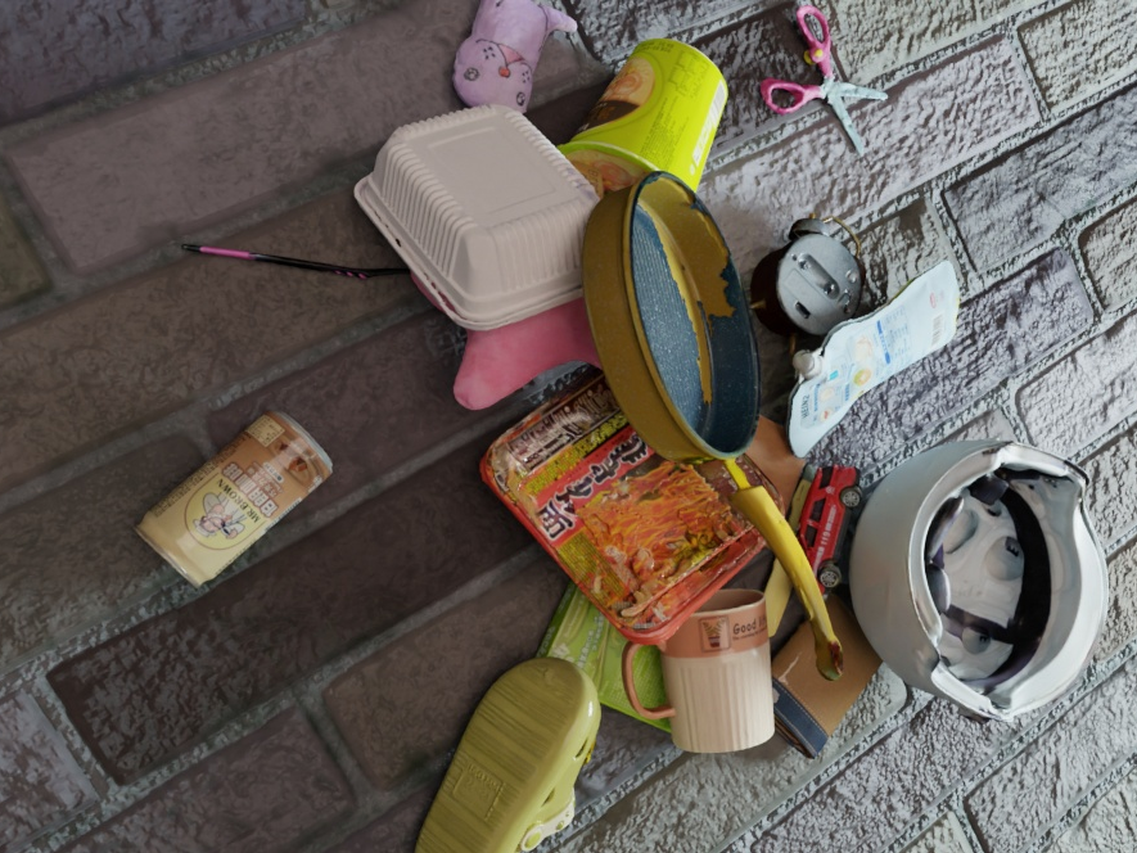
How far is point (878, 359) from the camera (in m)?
0.97
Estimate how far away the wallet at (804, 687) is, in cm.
99.2
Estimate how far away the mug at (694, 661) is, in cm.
88.2
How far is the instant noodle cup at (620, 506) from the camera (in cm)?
87.1
